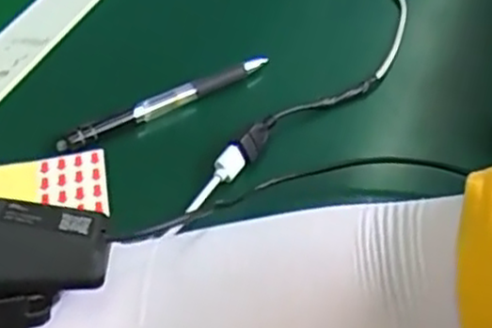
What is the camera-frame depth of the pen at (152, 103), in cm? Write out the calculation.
Opposite edges: (55, 148), (269, 60)
True size across the line of sight ≈ 14.2 cm
Size in the image = sqrt((269 - 55)^2 + (148 - 60)^2) = 231 px
Focal length ≈ 700 px
Depth = focal length * true size / size in the image = 700 * 14.2 / 231 = 43.0 cm
